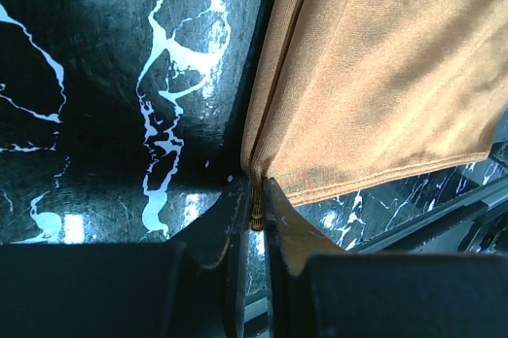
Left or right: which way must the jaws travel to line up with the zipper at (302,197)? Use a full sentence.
I can't see the zipper here.
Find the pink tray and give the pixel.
I'd need a view that shows the pink tray, and this one doesn't.
